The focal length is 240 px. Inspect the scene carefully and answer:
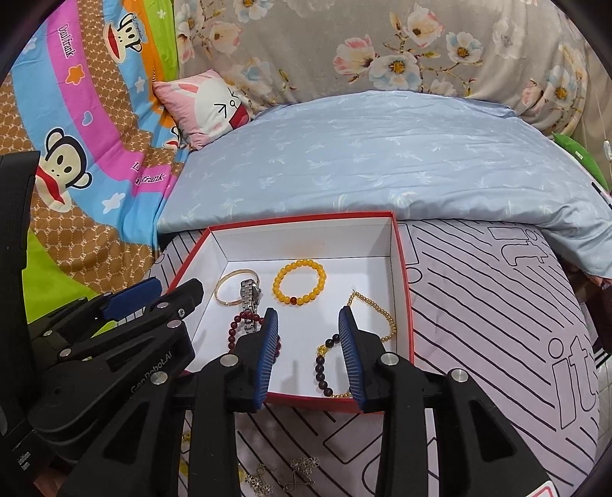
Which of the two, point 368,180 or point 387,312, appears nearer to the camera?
point 387,312

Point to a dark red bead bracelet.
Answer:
[233,328]

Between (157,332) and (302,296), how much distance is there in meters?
0.191

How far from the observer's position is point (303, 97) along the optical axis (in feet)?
2.884

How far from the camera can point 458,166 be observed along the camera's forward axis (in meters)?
0.345

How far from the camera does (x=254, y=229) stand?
0.924 feet

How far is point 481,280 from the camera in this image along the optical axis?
217 mm

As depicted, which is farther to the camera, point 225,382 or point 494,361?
point 494,361

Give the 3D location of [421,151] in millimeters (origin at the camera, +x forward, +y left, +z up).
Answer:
(400, -228, 210)

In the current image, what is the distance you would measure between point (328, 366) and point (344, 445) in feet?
0.249

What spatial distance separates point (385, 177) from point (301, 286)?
214mm

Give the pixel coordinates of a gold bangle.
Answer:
[226,281]

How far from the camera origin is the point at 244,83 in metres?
0.835

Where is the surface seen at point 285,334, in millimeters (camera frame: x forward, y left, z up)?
(231, 23, -78)

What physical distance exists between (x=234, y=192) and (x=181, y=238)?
135mm

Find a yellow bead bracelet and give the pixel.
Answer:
[298,283]

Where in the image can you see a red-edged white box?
[398, 252]

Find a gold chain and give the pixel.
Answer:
[378,310]

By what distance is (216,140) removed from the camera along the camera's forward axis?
0.775 meters

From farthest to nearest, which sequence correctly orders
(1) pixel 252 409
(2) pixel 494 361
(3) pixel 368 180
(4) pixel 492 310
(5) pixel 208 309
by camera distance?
(3) pixel 368 180, (5) pixel 208 309, (4) pixel 492 310, (2) pixel 494 361, (1) pixel 252 409

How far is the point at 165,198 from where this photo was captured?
0.460 meters

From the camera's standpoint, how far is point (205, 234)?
0.939 ft

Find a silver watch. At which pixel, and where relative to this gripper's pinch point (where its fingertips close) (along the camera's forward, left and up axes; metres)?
(251,296), offset (0.127, 0.064, -0.007)
